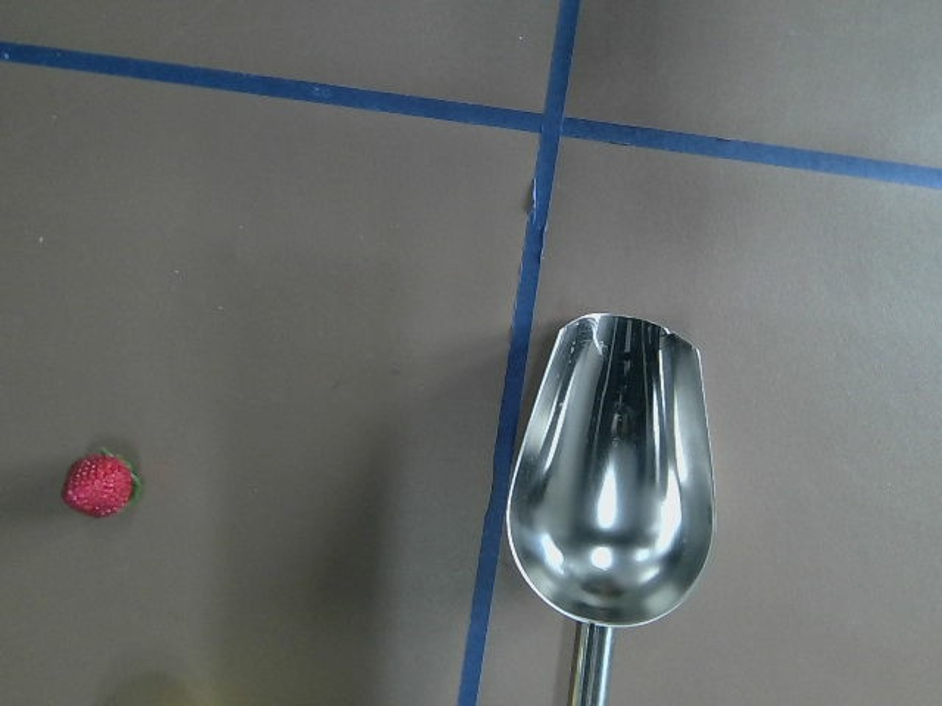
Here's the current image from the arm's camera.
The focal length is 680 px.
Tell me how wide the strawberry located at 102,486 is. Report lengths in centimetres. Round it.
3 cm or so.
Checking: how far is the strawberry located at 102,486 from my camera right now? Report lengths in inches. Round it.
13 in from the camera.
